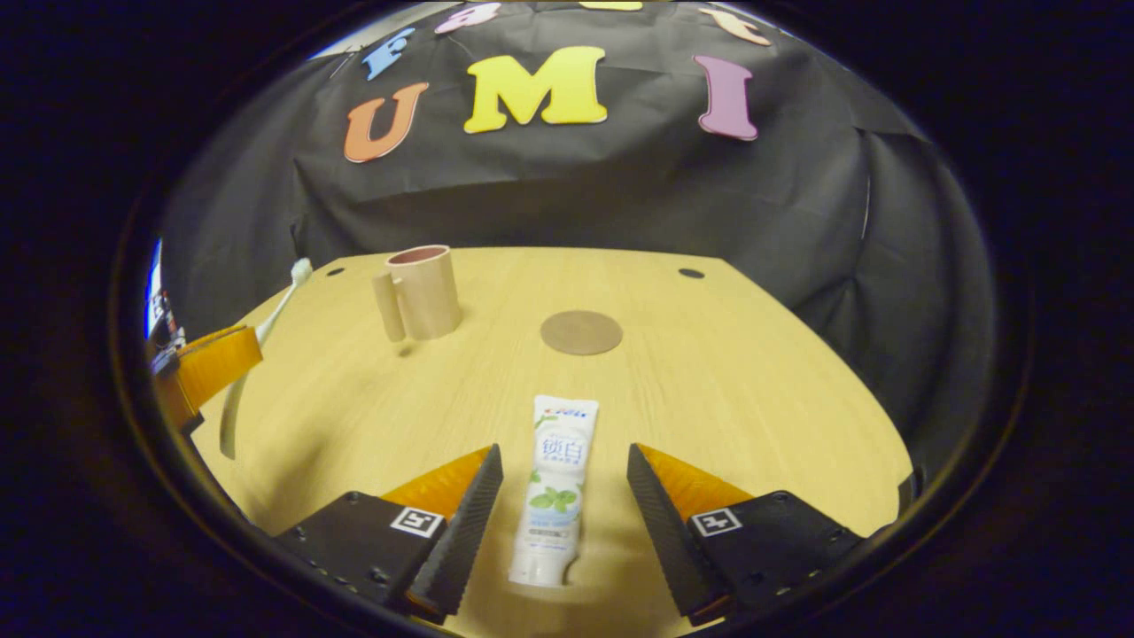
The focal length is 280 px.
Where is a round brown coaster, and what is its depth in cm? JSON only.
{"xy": [581, 332], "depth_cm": 31.0}
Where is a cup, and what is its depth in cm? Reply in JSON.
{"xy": [422, 291], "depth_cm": 25.3}
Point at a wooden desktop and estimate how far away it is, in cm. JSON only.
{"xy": [709, 390], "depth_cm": 22.7}
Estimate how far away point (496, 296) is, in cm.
39.4
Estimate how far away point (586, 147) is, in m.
0.515
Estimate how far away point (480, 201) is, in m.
0.591
